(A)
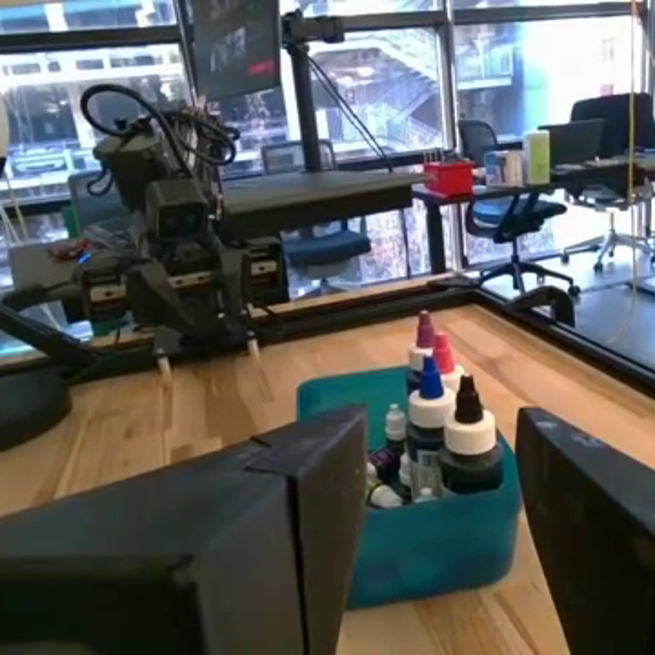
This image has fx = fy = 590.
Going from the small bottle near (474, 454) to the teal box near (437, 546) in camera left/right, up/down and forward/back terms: 0.02 meters to the left, 0.05 meters down and 0.00 meters forward.
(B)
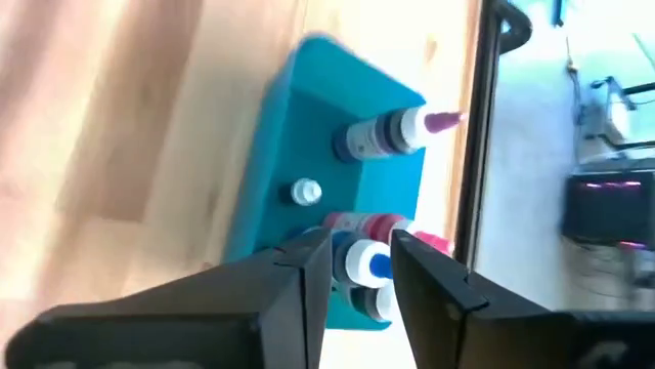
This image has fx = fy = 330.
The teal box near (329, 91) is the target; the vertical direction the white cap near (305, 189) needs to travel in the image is up.
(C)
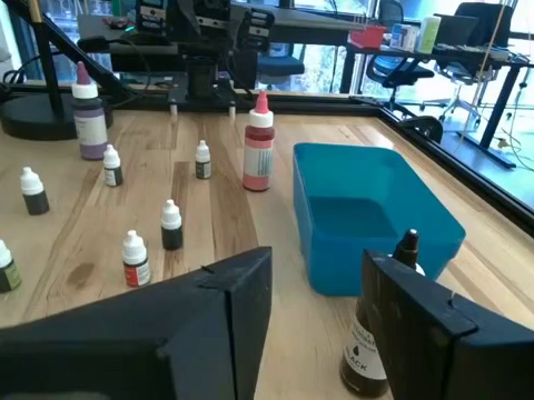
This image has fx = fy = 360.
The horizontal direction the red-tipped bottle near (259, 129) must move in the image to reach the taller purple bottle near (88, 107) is left.
